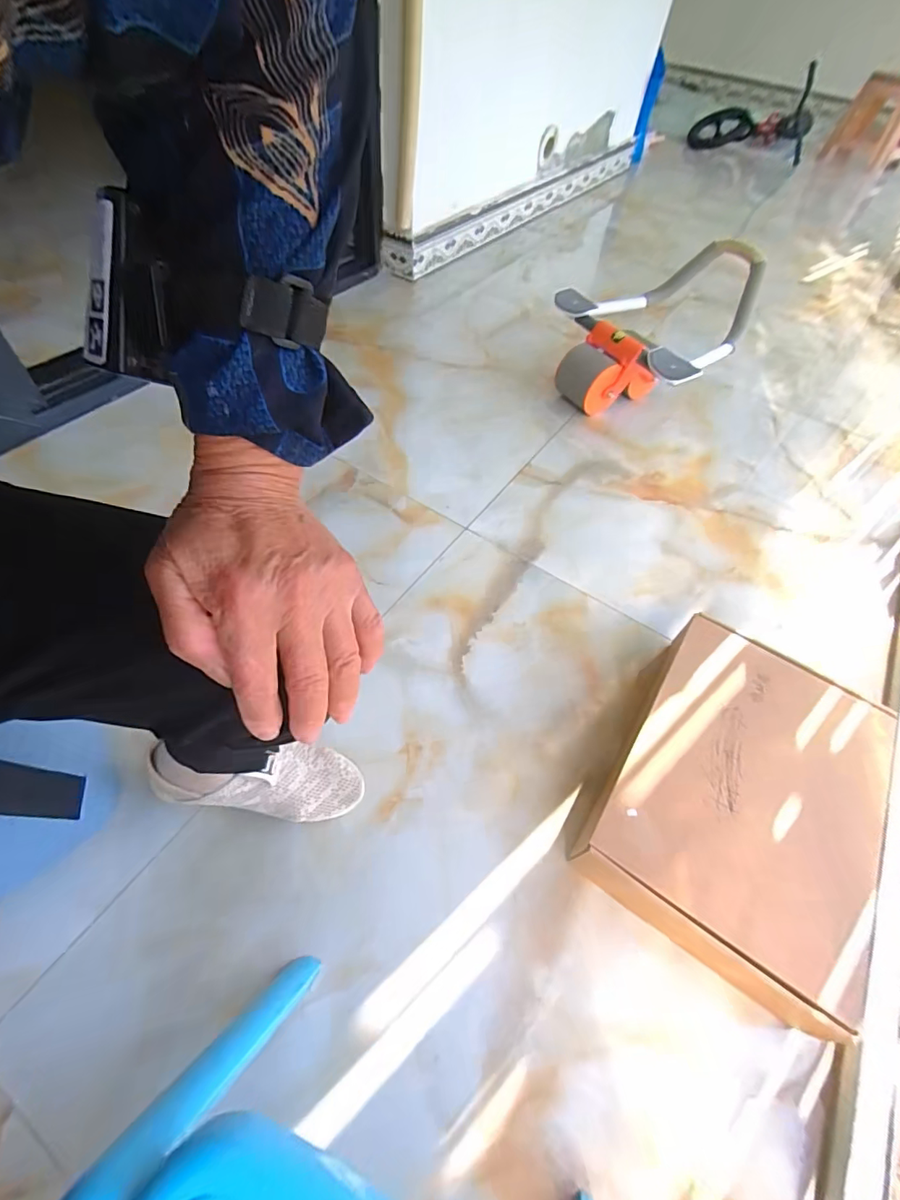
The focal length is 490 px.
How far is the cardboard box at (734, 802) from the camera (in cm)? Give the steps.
Opposite edges: (572, 844), (863, 995)
Real size ≈ 38.0 cm
Size in the image = sqrt((863 - 572)^2 + (995 - 844)^2) = 328 px
Depth = focal length * real size / size in the image = 490 * 38.0 / 328 = 56.8 cm
